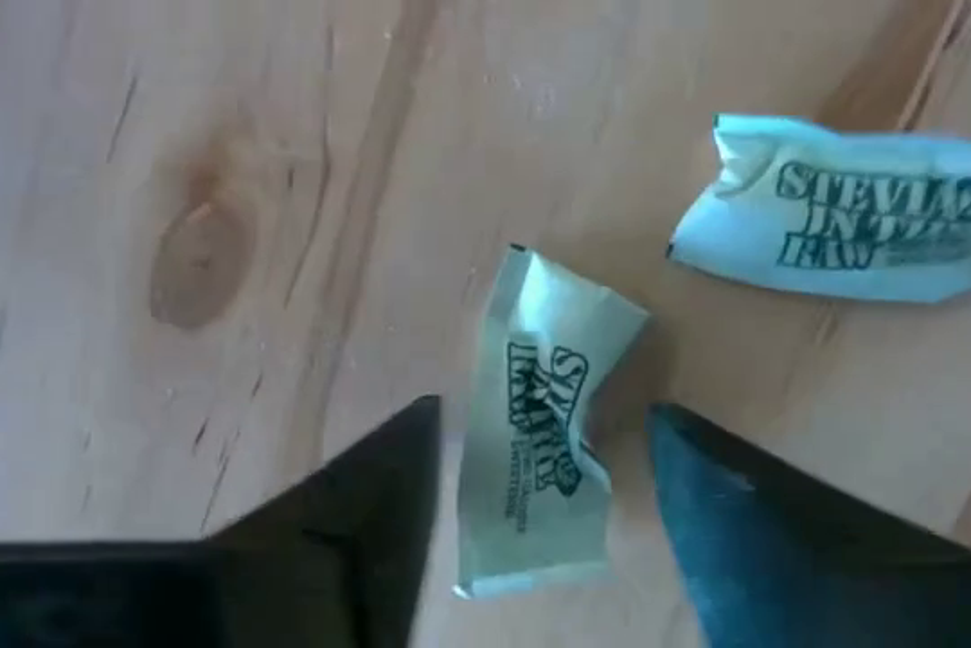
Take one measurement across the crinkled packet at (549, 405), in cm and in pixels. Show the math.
Physical span ≈ 5.4 cm
Edges: (519, 589), (572, 273)
Span in pixels = √((572 − 519)² + (589 − 273)²) = 320 px
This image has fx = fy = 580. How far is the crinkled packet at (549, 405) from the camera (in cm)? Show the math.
Depth = focal length × physical span ÷ span in pixels = 580 × 5.4 ÷ 320 = 9.8 cm
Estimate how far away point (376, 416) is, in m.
0.11
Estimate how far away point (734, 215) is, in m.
0.10
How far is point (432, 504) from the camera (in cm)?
9.6
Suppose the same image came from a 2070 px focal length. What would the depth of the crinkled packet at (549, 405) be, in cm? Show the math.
Depth = focal length × physical span ÷ span in pixels = 2070 × 5.4 ÷ 320 = 34.9 cm
